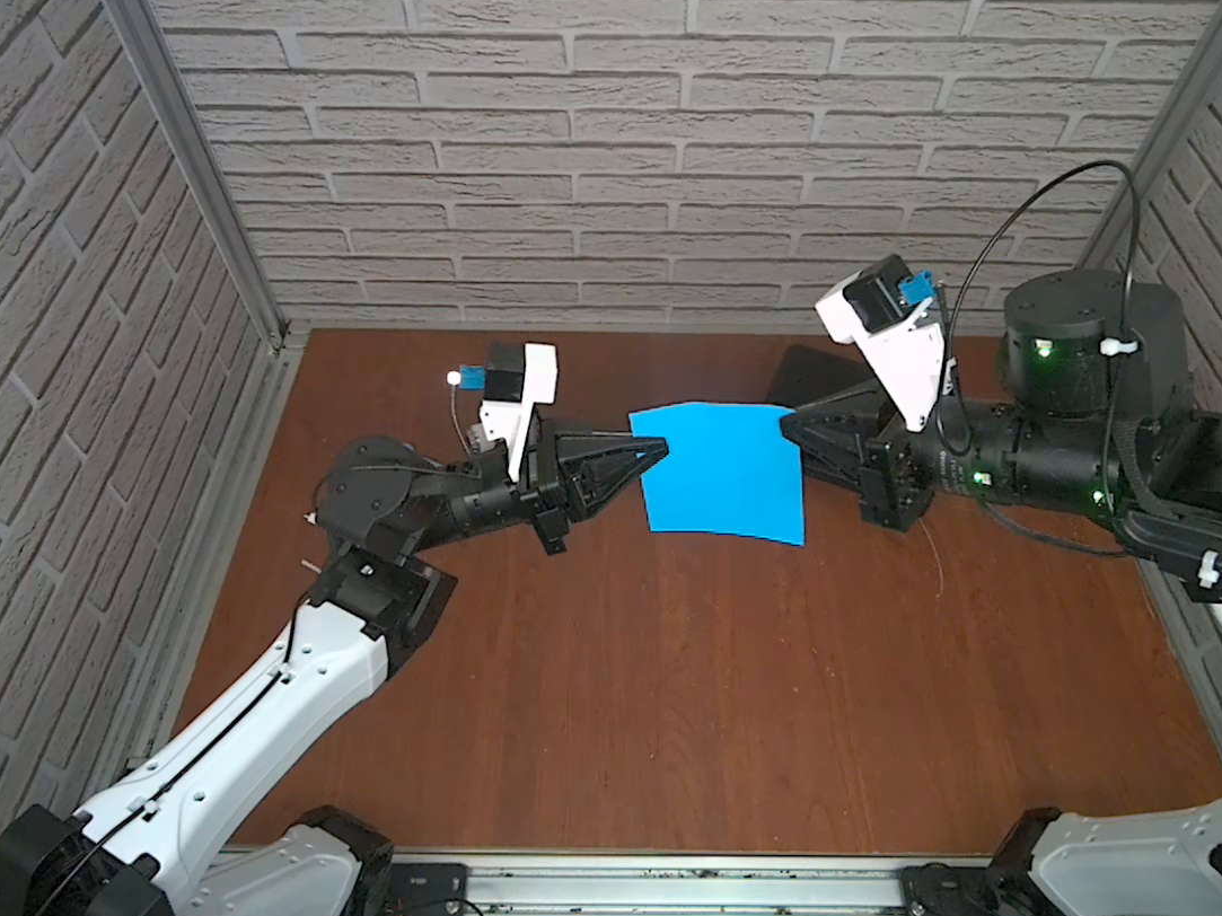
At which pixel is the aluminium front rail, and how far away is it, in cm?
(528, 910), 77.1 cm
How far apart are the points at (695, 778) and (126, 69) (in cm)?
98.5
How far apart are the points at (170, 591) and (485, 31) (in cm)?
76.9
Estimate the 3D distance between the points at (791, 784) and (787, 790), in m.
0.007
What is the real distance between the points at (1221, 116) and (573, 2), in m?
0.745
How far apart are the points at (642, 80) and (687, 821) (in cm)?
81.4
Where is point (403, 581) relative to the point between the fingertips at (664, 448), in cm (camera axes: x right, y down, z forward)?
-18.3, 9.3, -1.4
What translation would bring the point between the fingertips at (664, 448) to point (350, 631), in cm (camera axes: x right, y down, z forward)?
-20.7, 11.7, -5.4
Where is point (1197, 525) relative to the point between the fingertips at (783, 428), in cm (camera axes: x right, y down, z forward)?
14.0, 3.8, -19.8
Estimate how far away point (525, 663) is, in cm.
90.8
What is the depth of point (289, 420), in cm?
113.4
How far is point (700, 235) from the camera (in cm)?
114.5
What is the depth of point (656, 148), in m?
1.038
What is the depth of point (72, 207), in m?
0.809
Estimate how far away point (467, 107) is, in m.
0.993
